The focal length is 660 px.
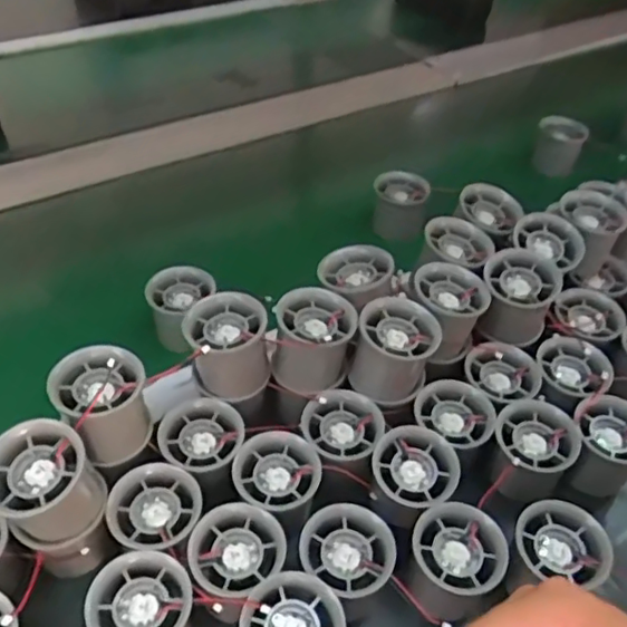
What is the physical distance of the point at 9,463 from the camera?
0.37m

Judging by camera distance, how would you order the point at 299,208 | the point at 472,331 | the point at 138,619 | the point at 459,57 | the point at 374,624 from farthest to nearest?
the point at 299,208 → the point at 459,57 → the point at 472,331 → the point at 374,624 → the point at 138,619

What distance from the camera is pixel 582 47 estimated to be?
3.655 feet

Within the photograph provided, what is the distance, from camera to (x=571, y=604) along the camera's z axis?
0.905 feet

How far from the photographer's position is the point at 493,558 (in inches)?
15.78

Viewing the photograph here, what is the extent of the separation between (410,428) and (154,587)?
0.19 metres

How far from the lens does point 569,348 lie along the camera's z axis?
1.694 ft

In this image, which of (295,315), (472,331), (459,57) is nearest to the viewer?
(295,315)

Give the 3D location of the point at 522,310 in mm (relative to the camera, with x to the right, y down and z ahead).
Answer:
(155, -2, 491)

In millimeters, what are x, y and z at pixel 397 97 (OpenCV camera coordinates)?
(128, -327, 1002)

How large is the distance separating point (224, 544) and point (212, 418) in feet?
0.30

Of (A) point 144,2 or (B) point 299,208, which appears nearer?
(A) point 144,2

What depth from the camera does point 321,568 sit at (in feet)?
1.29

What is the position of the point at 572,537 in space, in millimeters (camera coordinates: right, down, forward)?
(161, 139, 411)

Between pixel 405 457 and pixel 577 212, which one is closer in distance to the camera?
pixel 405 457

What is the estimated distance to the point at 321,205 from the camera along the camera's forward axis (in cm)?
123.9

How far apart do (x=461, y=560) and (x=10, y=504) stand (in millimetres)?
263

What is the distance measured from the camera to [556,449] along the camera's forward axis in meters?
0.46

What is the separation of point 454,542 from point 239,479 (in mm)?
140

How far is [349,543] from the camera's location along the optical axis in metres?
0.41

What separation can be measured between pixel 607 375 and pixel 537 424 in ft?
0.20

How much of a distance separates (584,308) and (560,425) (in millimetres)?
135

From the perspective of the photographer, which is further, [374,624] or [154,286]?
[154,286]
